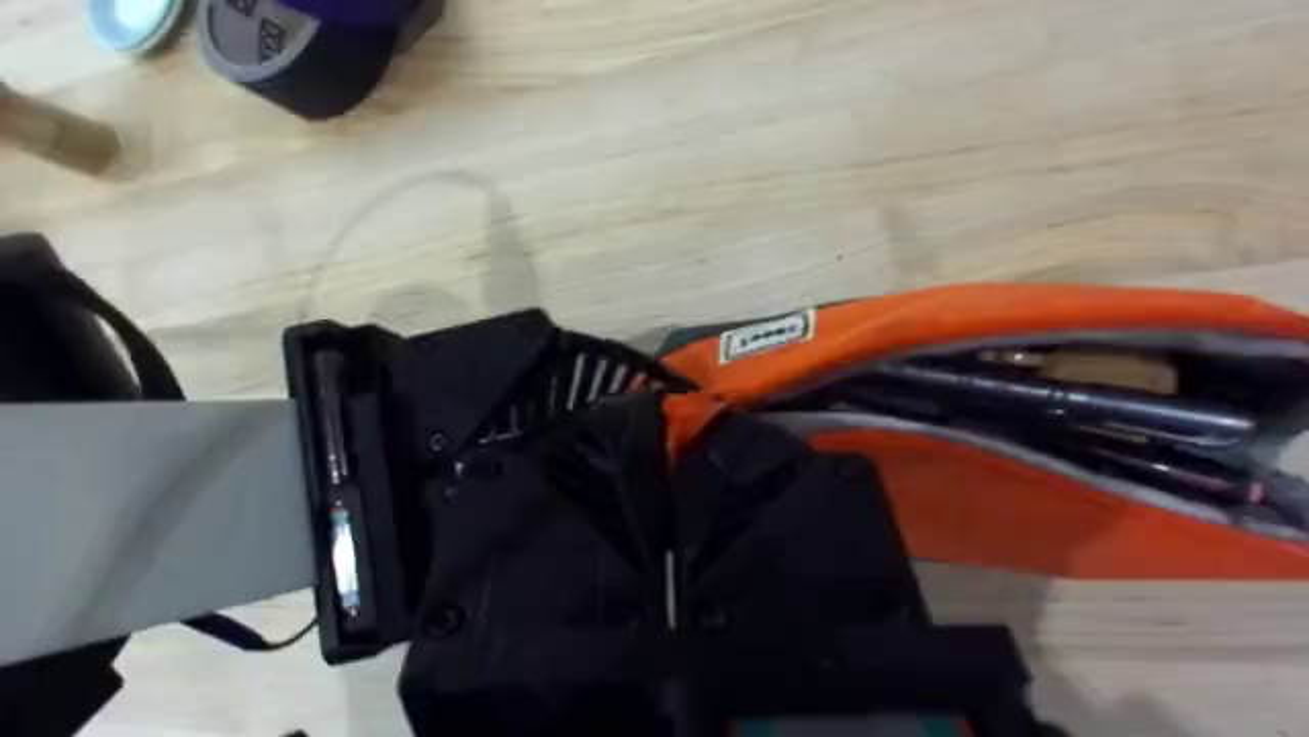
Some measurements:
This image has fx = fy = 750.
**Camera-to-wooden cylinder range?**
Approximately 0.467 metres.

